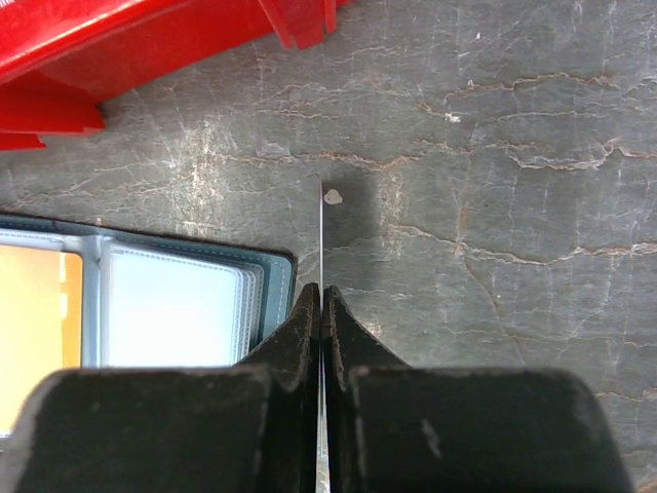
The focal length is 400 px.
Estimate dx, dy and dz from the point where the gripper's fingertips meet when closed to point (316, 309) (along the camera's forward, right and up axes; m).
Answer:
(-0.030, -0.001, -0.001)

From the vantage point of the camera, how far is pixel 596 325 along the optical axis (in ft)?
0.575

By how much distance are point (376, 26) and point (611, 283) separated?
0.473 feet

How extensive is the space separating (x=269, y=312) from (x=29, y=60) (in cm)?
12.1

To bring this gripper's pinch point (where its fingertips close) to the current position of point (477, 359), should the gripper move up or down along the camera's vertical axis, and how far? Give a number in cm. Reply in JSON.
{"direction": "down", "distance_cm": 3.3}

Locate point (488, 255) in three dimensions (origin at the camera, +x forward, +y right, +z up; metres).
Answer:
(0.168, 0.068, -0.003)

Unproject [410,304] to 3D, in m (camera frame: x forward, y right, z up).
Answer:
(0.174, 0.036, -0.024)

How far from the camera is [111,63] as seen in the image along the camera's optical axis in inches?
4.67

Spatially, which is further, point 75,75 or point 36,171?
point 36,171

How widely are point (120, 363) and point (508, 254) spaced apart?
168 millimetres

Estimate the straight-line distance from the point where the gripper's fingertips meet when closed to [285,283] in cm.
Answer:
2.8

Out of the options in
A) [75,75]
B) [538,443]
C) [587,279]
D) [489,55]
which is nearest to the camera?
[538,443]

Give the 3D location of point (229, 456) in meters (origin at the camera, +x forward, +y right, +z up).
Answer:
(0.030, -0.007, -0.016)

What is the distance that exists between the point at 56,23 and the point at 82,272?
0.110 metres

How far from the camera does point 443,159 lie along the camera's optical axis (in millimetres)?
159

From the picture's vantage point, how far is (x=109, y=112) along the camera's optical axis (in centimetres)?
15.6

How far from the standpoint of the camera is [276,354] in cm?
8.6

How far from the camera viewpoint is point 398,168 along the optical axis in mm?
160

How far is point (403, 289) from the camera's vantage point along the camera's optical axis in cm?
17.2

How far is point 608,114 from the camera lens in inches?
6.05

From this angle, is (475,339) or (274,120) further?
(475,339)

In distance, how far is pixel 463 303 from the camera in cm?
17.4

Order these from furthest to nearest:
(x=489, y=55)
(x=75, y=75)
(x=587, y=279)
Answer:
(x=587, y=279), (x=489, y=55), (x=75, y=75)

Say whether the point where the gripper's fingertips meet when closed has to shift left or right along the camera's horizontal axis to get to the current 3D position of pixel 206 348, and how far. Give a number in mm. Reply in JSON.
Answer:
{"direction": "left", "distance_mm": 45}

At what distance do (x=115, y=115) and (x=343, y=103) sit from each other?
8.9cm

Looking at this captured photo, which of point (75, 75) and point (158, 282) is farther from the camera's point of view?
point (158, 282)

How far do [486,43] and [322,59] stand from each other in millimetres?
61
